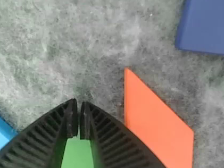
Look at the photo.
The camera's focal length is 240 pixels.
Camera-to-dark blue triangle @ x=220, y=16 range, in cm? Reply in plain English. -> The dark blue triangle @ x=220, y=16 sits about 11.0 centimetres away.
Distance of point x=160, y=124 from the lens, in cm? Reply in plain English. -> It's 12.2 centimetres away.
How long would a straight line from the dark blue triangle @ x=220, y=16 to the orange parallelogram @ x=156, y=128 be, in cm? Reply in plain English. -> 6.0 centimetres or so.
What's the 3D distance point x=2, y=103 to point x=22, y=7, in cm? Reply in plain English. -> Estimated: 5.1 centimetres.
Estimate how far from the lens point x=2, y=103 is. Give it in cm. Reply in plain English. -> 12.3 centimetres or so.
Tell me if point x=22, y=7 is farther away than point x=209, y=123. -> Nope
